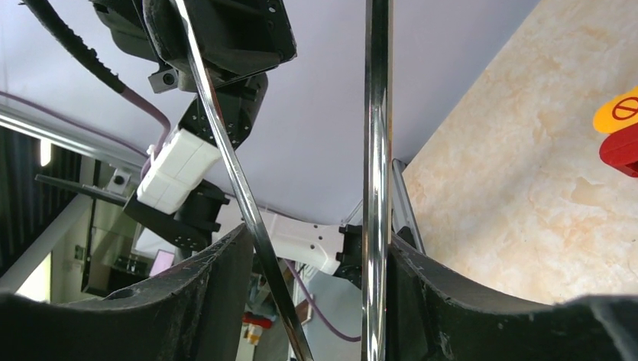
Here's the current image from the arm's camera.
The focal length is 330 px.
Input: Order the spot at pixel 602,263 and the spot at pixel 182,206 by distance to the camera: which is closest?
Output: The spot at pixel 602,263.
Input: How far off is the spot at pixel 208,335 from the spot at pixel 602,263? A rough figure will do.
Output: 38 cm.
Input: Which has more distance from the camera: the spot at pixel 320,221 or the spot at pixel 83,265?
Output: The spot at pixel 83,265.
Input: For this image, determine the depth of the spot at pixel 208,335. A rough figure will do.
Output: 8 cm.
Input: What's the depth of the spot at pixel 552,171 in this frame? A rough figure will do.
Output: 40 cm.
Input: Check whether the distance from the camera to the spot at pixel 86,236 exceeds 600 cm.
Output: No.
